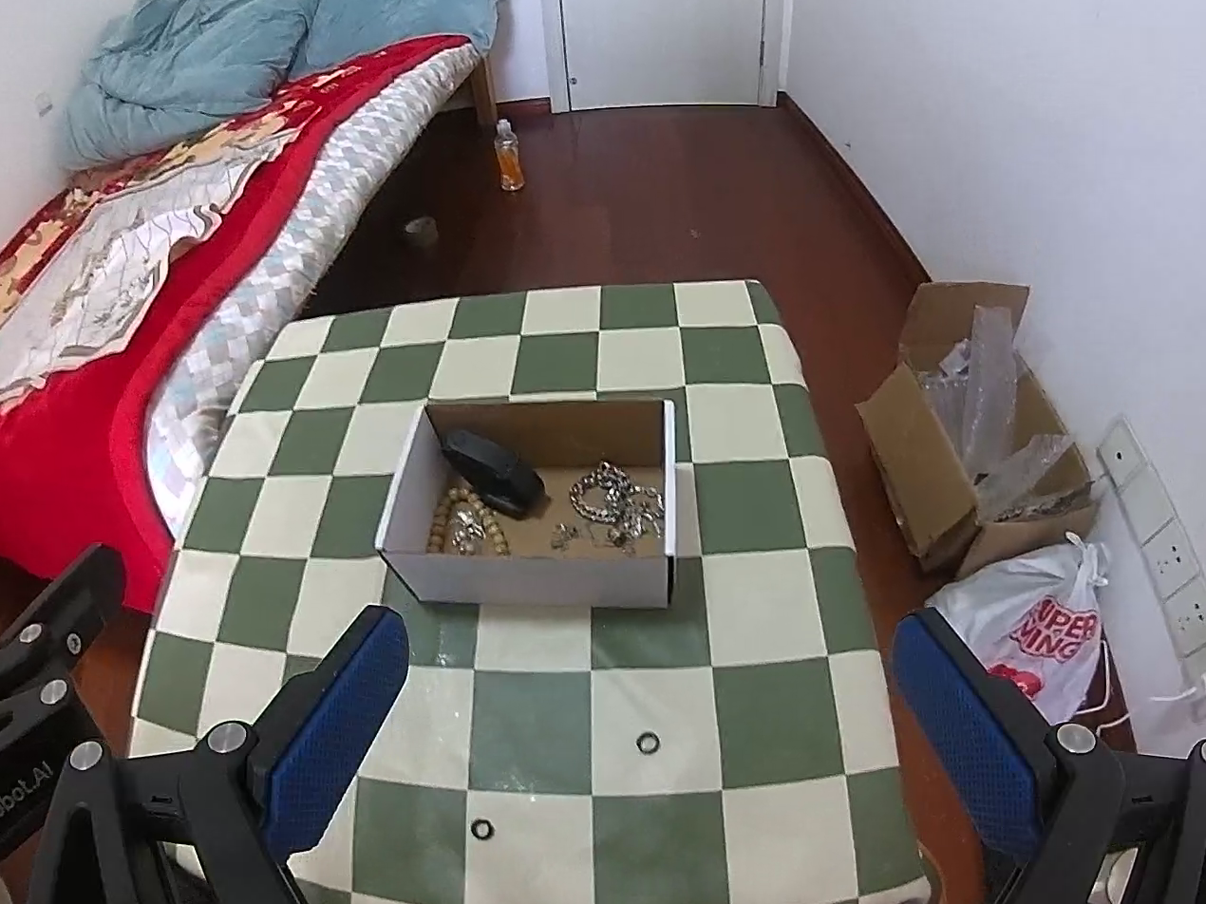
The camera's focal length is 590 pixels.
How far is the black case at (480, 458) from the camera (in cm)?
42.9
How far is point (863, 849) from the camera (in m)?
0.27
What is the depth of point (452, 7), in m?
1.48
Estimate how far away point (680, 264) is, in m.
1.39
